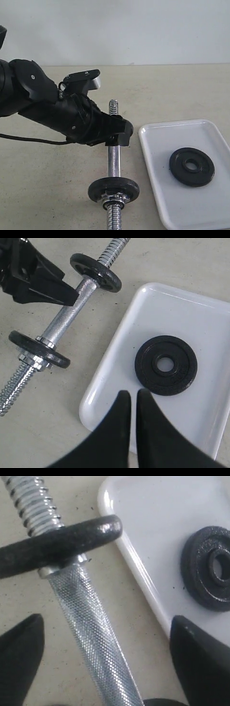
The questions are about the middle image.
**Question:** Looking at the image, how far left or right of the fingertips is the black plate at (180, 369)?
**Answer:** Right by 7.2 centimetres

**Question:** Does the white tray at (197, 319) lie on the left-hand or right-hand side of the gripper?
**Answer:** Right

**Question:** How much further along its pointing direction must the tool tip go to reach the level of the white tray at (197, 319)?
**Answer:** 27.9 centimetres

**Question:** distance from camera to the black plate at (180, 369)?
**Answer:** 35.0 centimetres

